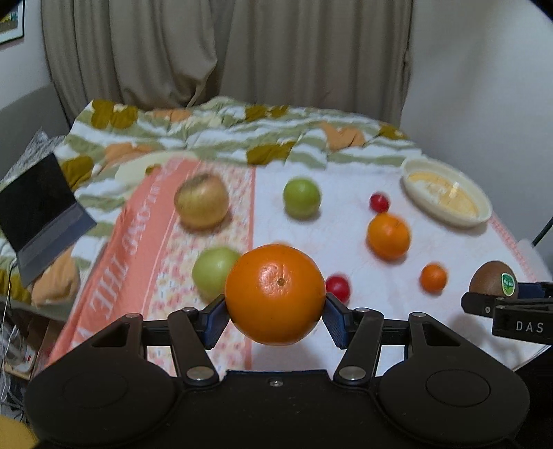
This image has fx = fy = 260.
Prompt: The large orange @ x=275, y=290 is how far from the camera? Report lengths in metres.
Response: 0.122

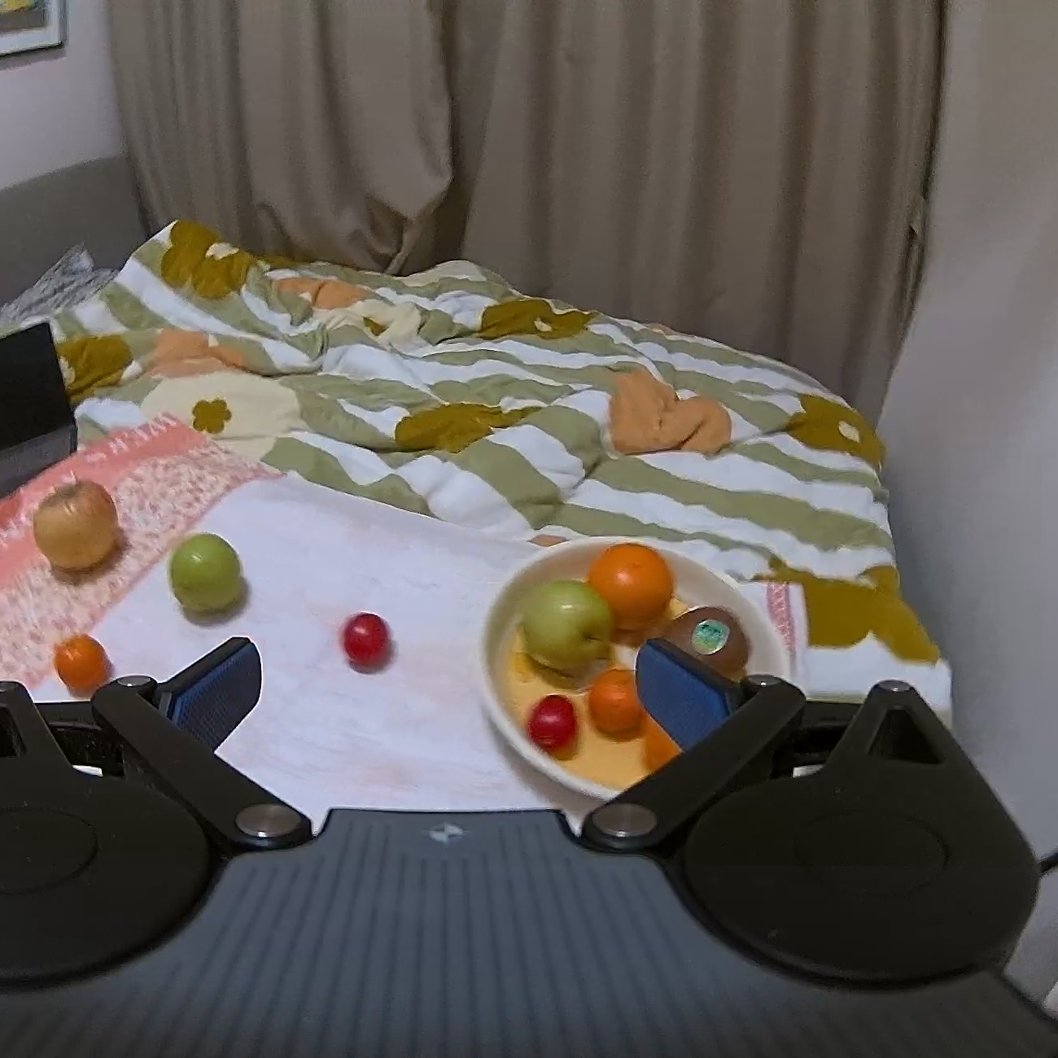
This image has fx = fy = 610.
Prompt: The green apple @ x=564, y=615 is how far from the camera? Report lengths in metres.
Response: 0.343

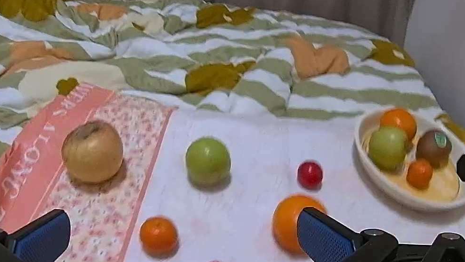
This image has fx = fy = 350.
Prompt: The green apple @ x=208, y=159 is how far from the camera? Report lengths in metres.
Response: 0.386

